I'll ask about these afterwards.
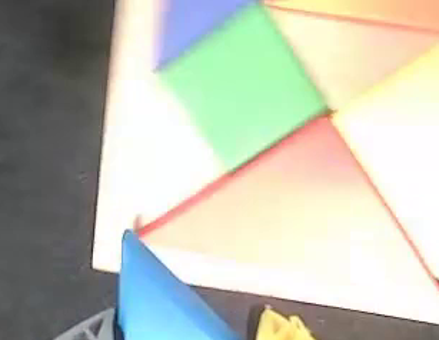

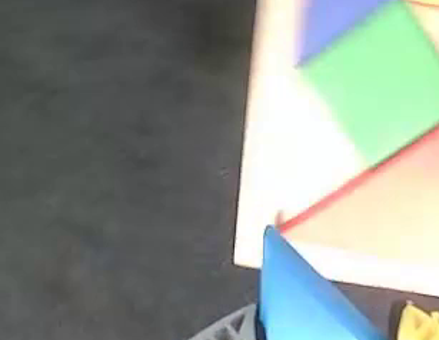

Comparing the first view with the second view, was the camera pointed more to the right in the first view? Yes
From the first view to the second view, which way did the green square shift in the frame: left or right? Right
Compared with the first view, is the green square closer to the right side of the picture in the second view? Yes
